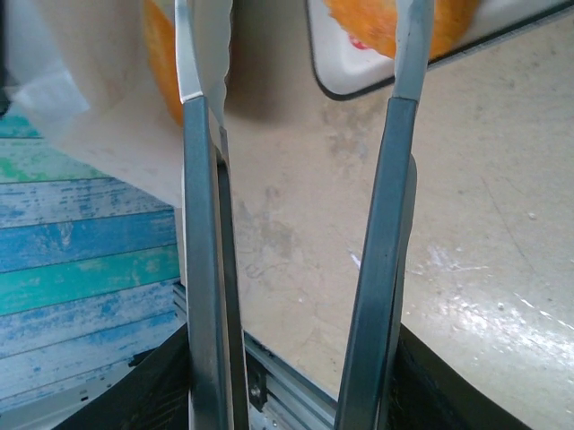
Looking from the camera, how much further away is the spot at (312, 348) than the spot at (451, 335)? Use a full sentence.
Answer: Relative to the spot at (451, 335), the spot at (312, 348) is further back by 5.6 inches.
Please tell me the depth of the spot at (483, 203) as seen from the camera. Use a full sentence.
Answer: The camera sees the spot at (483, 203) at a depth of 8.6 inches.
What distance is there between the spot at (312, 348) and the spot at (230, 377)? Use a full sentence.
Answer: Taking depth into account, the spot at (312, 348) and the spot at (230, 377) are 13.0 inches apart.
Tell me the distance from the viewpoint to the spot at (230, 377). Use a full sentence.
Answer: The range from the camera to the spot at (230, 377) is 3.2 inches.
